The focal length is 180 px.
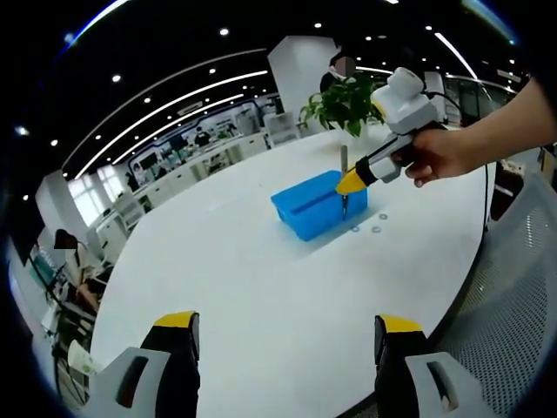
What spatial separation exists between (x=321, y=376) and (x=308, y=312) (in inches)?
3.34

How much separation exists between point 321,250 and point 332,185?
0.19m

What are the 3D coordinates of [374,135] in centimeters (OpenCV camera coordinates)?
(46.6, -49.5, 83.7)

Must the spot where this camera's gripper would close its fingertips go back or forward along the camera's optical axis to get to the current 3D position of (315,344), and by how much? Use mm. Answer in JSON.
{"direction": "forward", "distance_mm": 57}

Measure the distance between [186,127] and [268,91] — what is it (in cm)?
253.1

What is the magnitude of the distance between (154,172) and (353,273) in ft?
18.85

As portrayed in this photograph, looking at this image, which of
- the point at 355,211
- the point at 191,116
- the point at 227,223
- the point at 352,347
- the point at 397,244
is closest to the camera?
the point at 352,347

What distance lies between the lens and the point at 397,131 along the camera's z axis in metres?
0.18

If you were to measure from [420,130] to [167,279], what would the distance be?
0.52m

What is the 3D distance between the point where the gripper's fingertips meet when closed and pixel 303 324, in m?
0.10

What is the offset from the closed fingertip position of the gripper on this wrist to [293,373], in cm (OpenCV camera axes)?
(0.1, 9.7, 3.3)

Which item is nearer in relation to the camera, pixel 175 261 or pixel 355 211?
pixel 355 211

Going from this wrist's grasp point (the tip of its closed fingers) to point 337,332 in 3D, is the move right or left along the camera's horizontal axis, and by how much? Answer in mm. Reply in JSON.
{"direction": "right", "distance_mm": 50}

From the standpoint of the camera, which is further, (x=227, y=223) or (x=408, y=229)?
(x=227, y=223)

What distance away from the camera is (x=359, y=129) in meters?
0.59

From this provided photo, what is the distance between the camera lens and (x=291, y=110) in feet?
10.21

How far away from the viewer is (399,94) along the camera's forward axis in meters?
0.14

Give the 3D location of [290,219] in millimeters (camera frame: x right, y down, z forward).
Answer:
(2, -12, 299)

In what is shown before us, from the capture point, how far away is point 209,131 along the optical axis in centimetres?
429.5

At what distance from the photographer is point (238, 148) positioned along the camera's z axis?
2.51 metres

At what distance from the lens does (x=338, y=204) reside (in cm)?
30.8

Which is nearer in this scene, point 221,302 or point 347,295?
point 347,295

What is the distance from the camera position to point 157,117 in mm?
3530

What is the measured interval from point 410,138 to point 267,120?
108.55 inches

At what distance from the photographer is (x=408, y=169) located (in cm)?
20.5

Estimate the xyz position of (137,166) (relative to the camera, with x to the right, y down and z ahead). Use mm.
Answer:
(-4410, -1733, 3787)

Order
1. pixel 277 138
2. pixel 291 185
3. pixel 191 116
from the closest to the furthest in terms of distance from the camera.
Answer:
pixel 291 185
pixel 277 138
pixel 191 116
